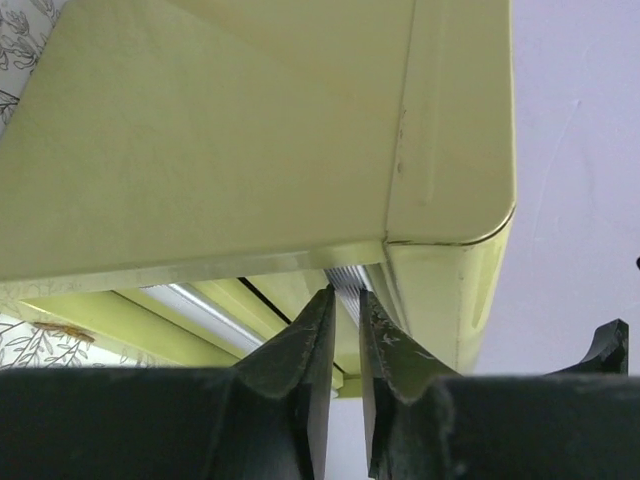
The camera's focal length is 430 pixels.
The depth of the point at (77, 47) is 8 inches.
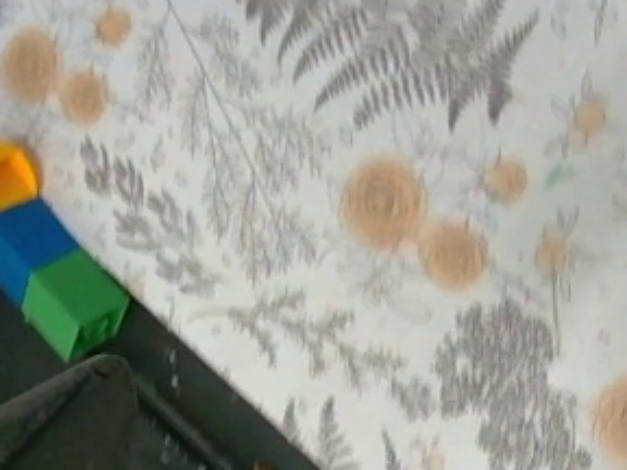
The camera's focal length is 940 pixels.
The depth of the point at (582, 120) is 15 inches.
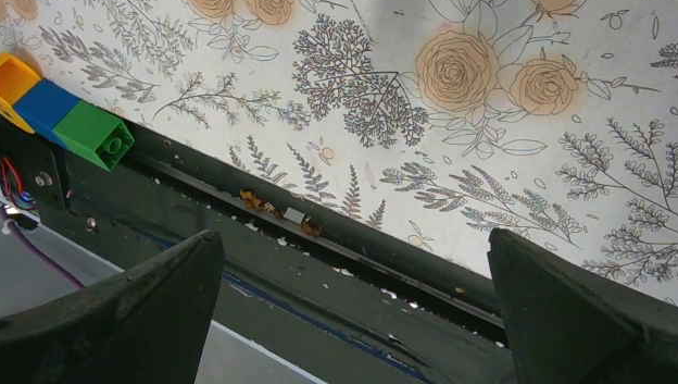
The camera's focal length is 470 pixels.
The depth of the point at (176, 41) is 12 inches.
